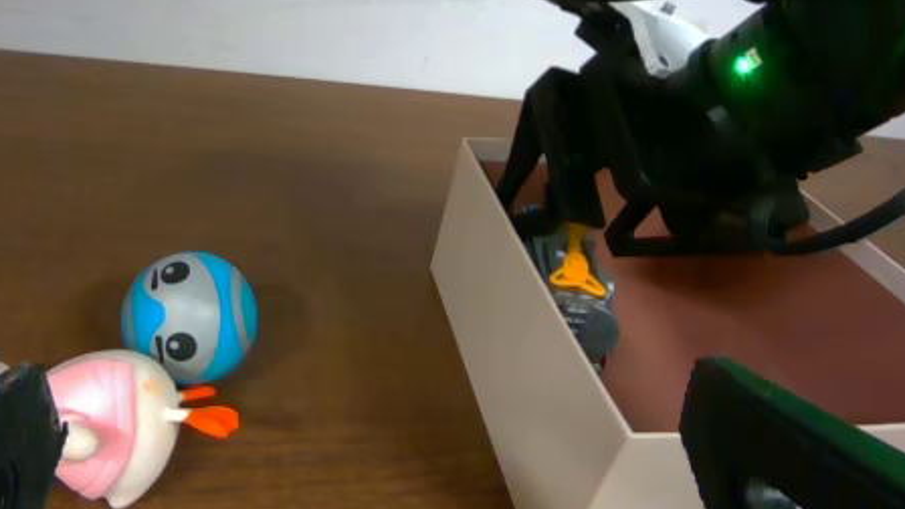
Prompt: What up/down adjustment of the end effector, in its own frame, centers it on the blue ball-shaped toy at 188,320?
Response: Down by 105 millimeters.

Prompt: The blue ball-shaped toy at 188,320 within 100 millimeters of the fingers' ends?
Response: No.

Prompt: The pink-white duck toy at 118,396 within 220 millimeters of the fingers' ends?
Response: Yes.

